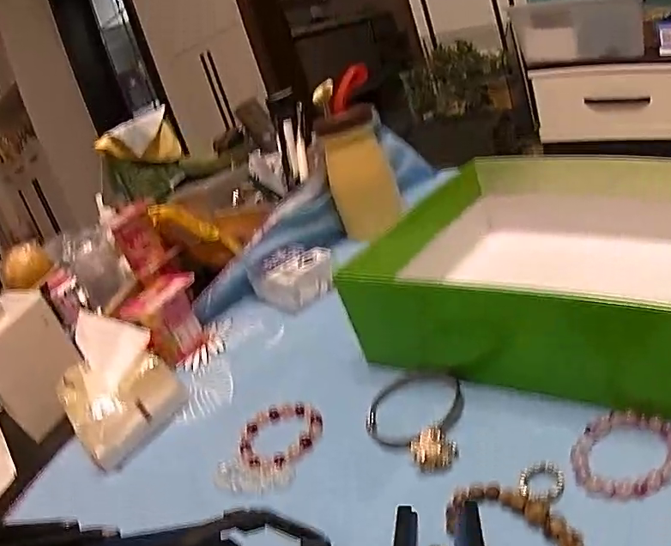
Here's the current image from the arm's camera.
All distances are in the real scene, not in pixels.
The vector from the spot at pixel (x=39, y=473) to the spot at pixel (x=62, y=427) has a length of 65 mm.
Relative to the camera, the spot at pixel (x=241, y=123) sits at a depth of 691 mm.
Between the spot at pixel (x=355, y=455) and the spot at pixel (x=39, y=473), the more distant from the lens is the spot at pixel (x=39, y=473).
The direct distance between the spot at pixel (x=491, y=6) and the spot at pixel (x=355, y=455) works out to 2123 mm.
